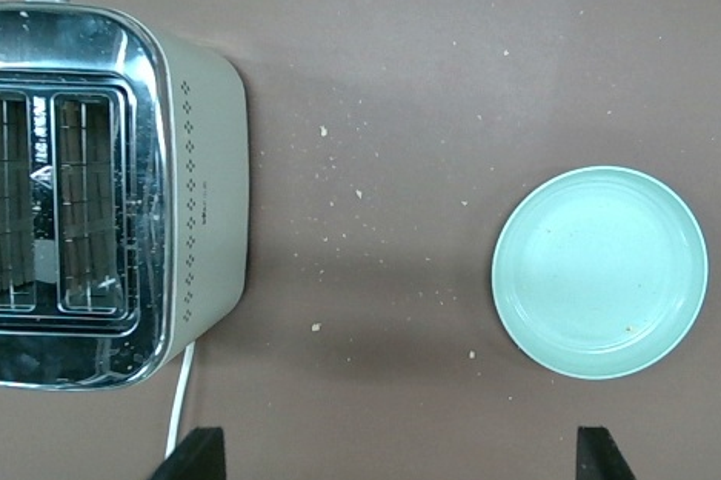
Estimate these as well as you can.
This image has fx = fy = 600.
Left or right: where is the blue plate at pixel x=600, y=257 relative to the jaws?
(A) left
(B) right
(B) right
Sideways and up-down adjustment to point the claw at the toaster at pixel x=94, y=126?
(A) 21.7 centimetres left, 10.0 centimetres up
(B) 21.7 centimetres right, 10.0 centimetres up
(C) 21.7 centimetres right, 10.0 centimetres down
(D) 21.7 centimetres left, 10.0 centimetres down
(A) 21.7 centimetres left, 10.0 centimetres up
Compute the distance along the gripper's forward axis from the finger tips to the blue plate at pixel x=600, y=257.
(A) 23.4 centimetres
(B) 39.7 centimetres
(C) 13.8 centimetres
(B) 39.7 centimetres
